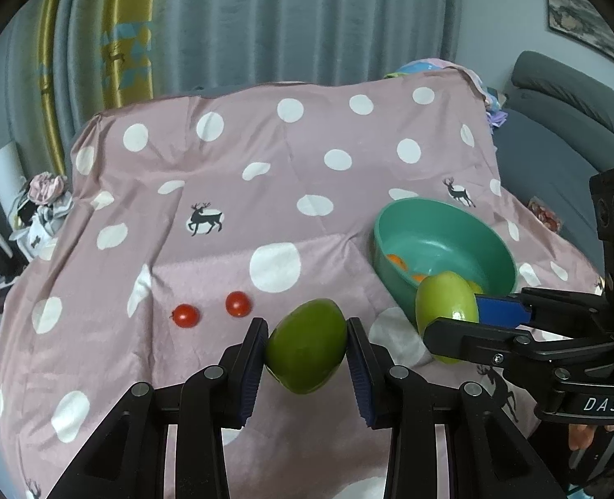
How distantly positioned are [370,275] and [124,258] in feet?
1.196

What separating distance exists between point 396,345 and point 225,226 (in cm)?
30.7

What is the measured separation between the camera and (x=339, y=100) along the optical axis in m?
0.598

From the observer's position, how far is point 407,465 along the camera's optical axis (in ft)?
0.128

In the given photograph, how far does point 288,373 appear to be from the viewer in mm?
91

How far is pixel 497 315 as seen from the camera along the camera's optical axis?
0.116m

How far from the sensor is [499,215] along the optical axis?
0.541 m

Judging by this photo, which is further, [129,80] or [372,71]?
[372,71]

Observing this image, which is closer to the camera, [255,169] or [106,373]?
[106,373]

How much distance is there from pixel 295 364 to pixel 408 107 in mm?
732

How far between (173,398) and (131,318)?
0.261 m

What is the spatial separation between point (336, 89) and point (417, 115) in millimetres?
236

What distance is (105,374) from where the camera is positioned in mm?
188

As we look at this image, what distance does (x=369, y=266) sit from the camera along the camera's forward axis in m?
0.304

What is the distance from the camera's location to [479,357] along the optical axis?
0.084 meters

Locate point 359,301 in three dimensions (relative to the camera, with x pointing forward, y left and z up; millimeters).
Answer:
(276, -59, -58)

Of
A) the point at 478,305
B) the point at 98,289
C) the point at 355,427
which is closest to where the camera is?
the point at 478,305

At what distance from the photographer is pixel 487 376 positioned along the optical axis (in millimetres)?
210

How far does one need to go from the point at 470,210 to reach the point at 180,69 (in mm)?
1046

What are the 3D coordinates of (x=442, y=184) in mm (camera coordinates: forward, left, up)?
(578, -351, 171)

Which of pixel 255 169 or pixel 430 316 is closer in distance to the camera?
pixel 430 316

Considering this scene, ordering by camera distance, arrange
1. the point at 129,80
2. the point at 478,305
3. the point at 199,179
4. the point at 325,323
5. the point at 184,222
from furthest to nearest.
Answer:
the point at 129,80, the point at 199,179, the point at 184,222, the point at 478,305, the point at 325,323

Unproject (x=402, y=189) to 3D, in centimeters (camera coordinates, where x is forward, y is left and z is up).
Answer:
(53.7, -21.5, 13.8)
